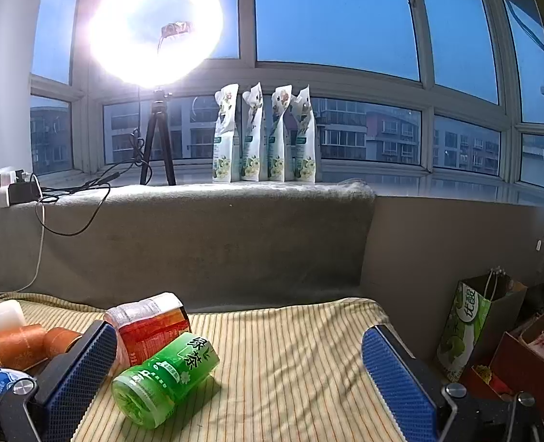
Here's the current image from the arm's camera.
how far away is point <38, 265> from the camera in this shot
45.2 cm
how far away is point <215, 140> from the camera in this shot
66.5 cm
how far away is point <402, 72> from the camera in this shot
126.2 cm
how far away is point <319, 81> from the camera in this shot
121.0 cm
how far away is point <37, 81> from the camera in this shot
67.9 cm
how far away is point <377, 11> from the camera in this shot
117.0 cm
